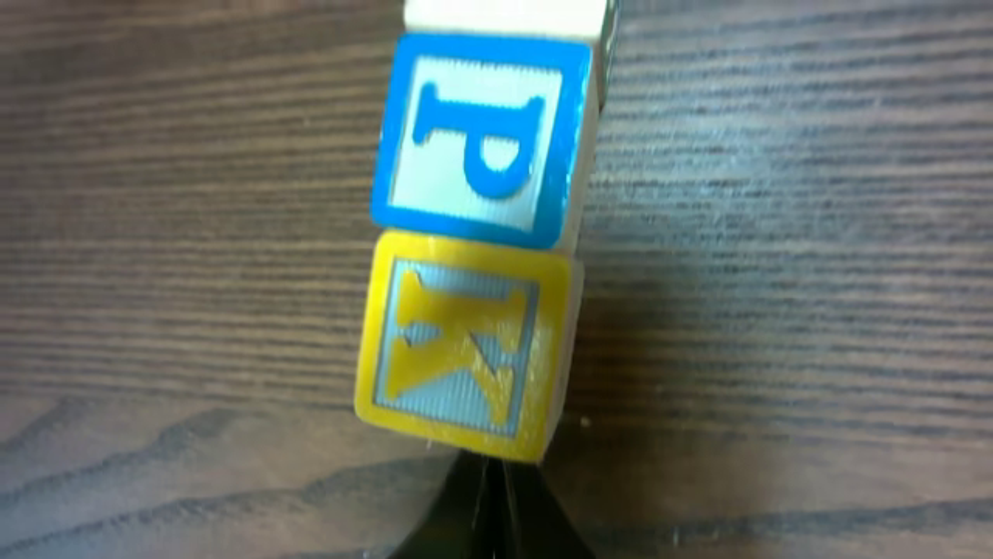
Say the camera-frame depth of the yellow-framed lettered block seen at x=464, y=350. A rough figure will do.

7 cm

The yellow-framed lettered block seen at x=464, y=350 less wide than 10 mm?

no

